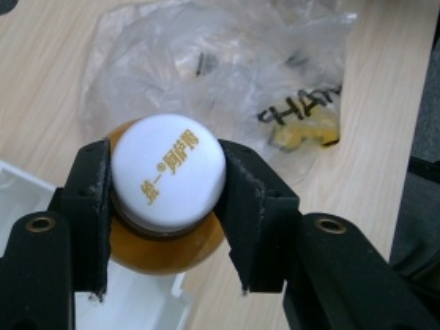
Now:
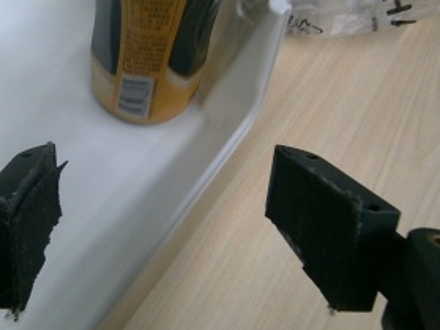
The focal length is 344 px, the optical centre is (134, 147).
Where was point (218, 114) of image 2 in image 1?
[172, 296]
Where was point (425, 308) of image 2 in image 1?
on the gripper
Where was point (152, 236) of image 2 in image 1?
out of view
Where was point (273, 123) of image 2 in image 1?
[208, 282]
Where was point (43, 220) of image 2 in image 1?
on the gripper
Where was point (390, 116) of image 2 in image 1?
hidden
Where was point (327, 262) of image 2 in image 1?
on the gripper
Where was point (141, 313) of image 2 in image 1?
out of view
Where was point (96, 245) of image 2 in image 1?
out of view
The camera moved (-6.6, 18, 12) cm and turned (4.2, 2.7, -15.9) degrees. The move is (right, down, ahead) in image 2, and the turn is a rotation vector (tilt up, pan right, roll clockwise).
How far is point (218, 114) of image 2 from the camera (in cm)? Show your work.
Same point in image 1: (172, 296)
Lens distortion: small
Corrected for the turn = (172, 296) rotated by (-4.2, -2.7, 15.9) degrees = (110, 329)
Parallax in y = 329 - 114 = 215 px
Pixels from centre = 329 - 147 = 182 px
Depth = (focal length * move down - pixels from centre * move ahead) / parallax = (344 * 18 - 182 * 12) / 215 = (6192 - 2184) / 215 = 4008 / 215 = 18.6 cm
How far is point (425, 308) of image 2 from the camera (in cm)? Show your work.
Same point in image 1: it moves with the camera, so can't triangulate
Depth ≈ 5.3 cm
